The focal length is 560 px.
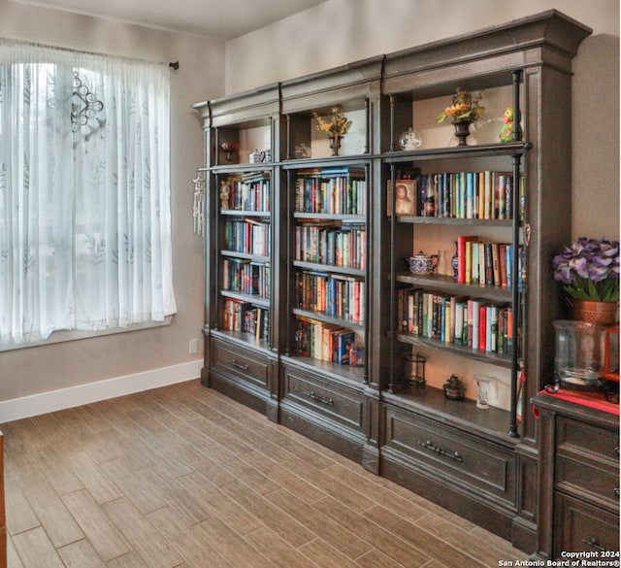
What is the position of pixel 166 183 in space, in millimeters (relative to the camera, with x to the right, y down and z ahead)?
(-1116, -774, 4371)

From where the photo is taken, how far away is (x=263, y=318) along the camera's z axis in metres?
4.16

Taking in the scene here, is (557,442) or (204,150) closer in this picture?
(557,442)

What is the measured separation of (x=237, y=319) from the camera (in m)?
4.43

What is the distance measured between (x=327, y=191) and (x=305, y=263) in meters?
0.48

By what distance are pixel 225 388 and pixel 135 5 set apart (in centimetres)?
279

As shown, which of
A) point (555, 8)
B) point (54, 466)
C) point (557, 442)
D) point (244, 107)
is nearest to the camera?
point (557, 442)

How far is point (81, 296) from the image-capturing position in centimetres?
404

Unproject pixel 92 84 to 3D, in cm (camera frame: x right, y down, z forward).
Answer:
(-153, -140, 396)

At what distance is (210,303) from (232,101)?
154 cm

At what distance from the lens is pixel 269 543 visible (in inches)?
96.6

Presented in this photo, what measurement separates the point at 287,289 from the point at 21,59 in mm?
2282

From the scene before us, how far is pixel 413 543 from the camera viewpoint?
244 centimetres

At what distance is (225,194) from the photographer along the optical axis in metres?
4.36

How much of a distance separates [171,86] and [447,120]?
2396 mm

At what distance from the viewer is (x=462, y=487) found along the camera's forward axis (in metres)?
2.66

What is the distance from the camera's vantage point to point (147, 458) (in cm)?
325

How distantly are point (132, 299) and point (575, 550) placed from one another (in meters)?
3.29

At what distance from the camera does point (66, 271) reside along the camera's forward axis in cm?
393

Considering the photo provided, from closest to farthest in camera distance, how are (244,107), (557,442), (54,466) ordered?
(557,442)
(54,466)
(244,107)

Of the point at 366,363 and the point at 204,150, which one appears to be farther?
the point at 204,150

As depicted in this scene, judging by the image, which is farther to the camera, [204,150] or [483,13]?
[204,150]

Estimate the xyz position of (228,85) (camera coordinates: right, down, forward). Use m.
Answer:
(-0.69, -1.66, 4.73)
